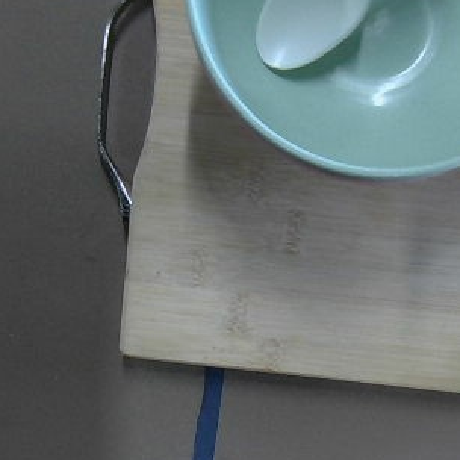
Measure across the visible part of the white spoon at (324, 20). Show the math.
Actual size ≈ 3.9 cm
Edges: (259, 20), (362, 20)
Size in the image = 362 − 259 = 103 px
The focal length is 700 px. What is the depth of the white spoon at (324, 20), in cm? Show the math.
Depth = focal length × actual size / size in the image = 700 × 3.9 / 103 = 26.5 cm
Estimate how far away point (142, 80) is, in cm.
30.9
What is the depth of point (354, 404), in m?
0.326
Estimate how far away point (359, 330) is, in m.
0.313
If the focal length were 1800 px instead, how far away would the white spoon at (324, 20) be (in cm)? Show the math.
Depth = focal length × actual size / size in the image = 1800 × 3.9 / 103 = 68.2 cm
